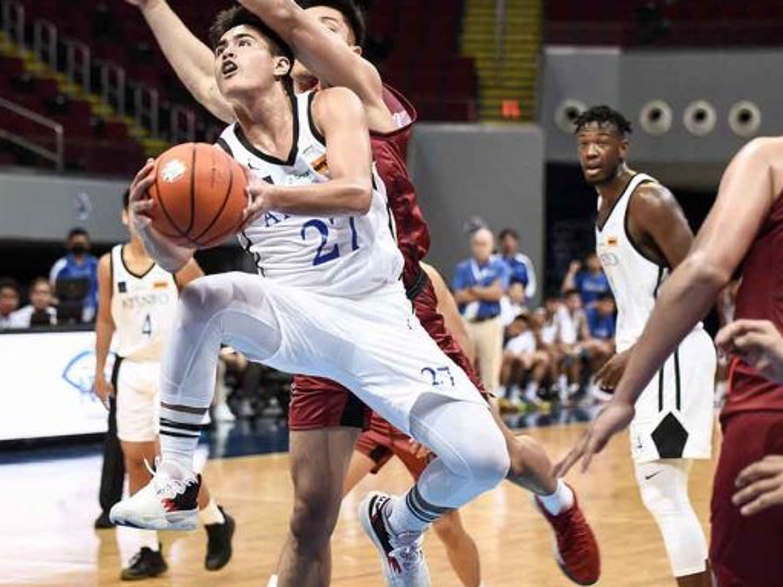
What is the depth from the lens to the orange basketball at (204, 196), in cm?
448.8
